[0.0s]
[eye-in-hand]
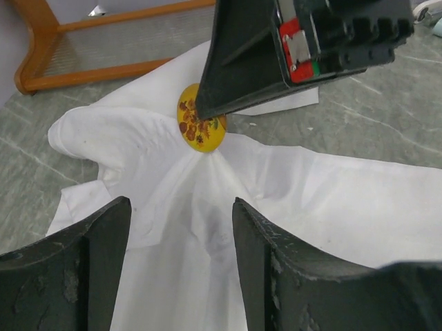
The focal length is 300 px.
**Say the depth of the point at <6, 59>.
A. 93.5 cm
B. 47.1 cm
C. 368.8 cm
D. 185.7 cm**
B. 47.1 cm

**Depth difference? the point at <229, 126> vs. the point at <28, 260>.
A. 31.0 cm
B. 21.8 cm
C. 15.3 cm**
A. 31.0 cm

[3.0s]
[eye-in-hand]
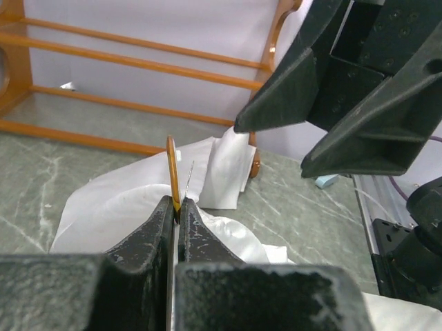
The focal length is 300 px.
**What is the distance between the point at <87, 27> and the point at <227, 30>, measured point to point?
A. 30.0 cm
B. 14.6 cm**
A. 30.0 cm

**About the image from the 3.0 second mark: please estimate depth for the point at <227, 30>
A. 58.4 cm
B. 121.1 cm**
A. 58.4 cm

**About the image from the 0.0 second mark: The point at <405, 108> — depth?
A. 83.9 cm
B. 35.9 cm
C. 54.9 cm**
B. 35.9 cm

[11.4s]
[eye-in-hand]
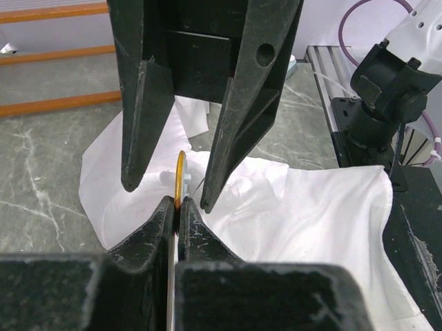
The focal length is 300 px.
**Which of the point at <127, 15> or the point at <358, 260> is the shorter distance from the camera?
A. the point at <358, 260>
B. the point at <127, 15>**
B. the point at <127, 15>

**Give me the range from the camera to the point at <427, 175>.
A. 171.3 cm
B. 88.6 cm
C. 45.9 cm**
C. 45.9 cm

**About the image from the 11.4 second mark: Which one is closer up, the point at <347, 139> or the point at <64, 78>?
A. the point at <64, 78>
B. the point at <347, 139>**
B. the point at <347, 139>

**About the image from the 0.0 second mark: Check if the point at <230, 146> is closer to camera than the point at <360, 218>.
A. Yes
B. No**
B. No

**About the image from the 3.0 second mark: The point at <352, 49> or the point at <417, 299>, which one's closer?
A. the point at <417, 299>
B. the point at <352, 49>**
B. the point at <352, 49>

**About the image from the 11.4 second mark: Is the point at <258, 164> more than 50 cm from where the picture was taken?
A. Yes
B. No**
B. No

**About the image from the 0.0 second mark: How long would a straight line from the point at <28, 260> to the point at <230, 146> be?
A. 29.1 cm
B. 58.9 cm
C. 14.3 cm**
A. 29.1 cm

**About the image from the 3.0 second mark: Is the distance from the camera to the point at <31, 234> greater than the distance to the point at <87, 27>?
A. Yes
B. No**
B. No

